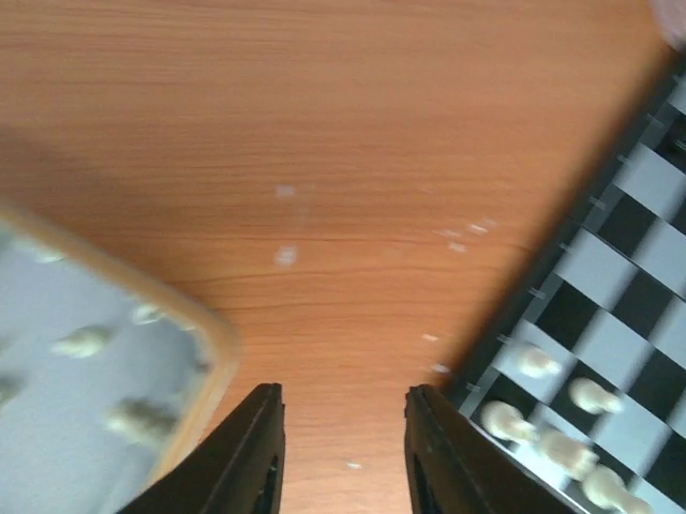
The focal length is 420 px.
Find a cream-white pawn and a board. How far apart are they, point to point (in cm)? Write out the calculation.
Cream-white pawn: at (504, 422), depth ≈ 21.6 cm
Board: at (598, 302), depth ≈ 23.2 cm
Offset in the image plane ≈ 8.4 cm
Depth offset = 23.2 - 21.6 = 1.6 cm
Straight-line distance = √(offset in the image plane² + depth offset²) = √(8.4² + 1.6²) = 8.6 cm
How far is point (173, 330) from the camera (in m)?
0.231
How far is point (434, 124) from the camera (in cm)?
25.6
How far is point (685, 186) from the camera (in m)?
0.242
